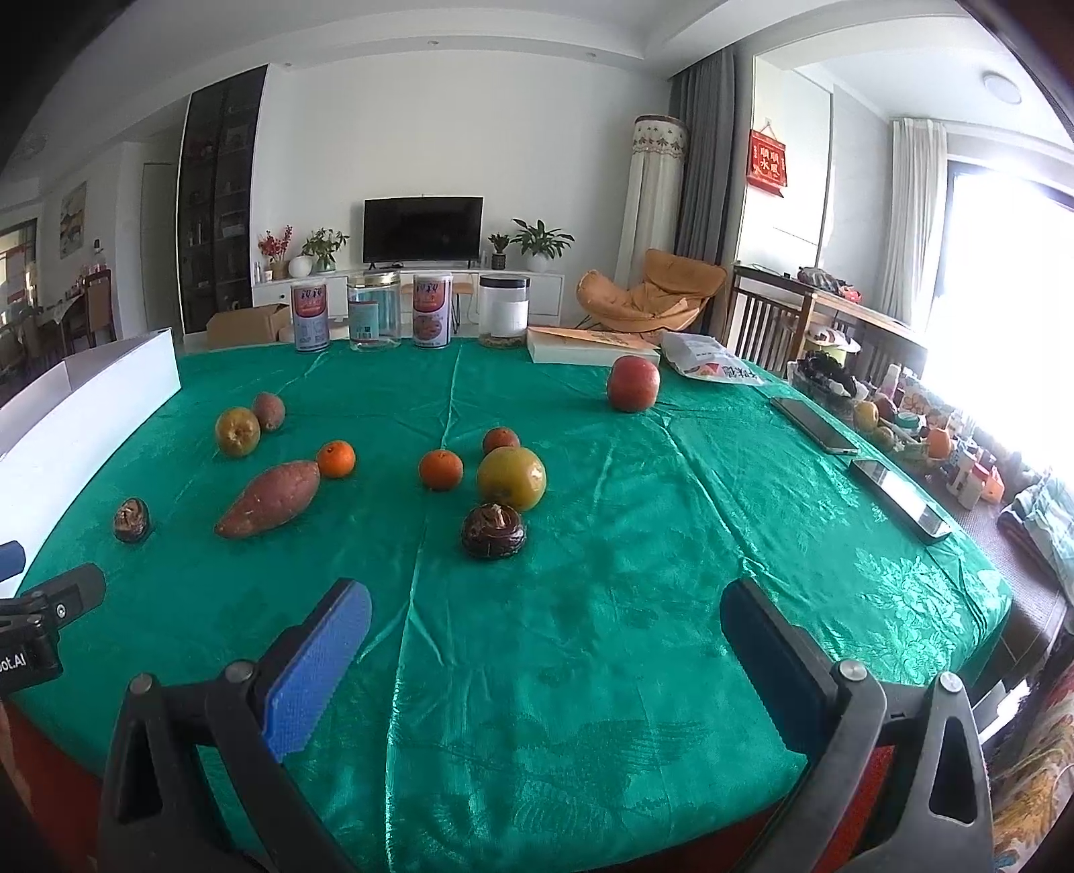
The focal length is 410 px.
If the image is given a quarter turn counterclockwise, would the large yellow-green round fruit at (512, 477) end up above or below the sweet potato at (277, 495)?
above
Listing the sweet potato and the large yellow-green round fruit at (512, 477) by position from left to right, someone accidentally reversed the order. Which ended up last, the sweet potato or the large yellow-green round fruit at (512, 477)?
the sweet potato
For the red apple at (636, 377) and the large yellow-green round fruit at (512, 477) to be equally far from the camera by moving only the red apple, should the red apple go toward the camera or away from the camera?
toward the camera
